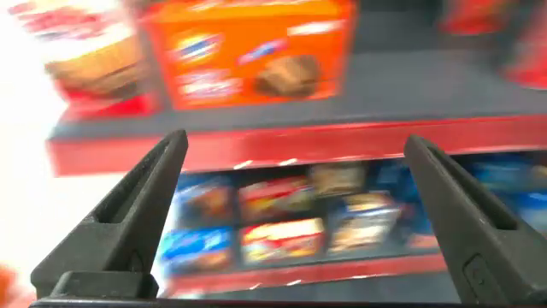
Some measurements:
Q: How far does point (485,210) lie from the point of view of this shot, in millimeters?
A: 84 millimeters, roughly.
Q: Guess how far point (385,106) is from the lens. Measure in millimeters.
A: I'd estimate 306 millimeters.
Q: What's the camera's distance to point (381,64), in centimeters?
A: 37 centimeters or so.
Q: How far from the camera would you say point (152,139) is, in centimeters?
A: 27 centimeters.
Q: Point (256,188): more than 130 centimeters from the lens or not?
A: no
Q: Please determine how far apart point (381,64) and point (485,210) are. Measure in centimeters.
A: The distance is about 32 centimeters.
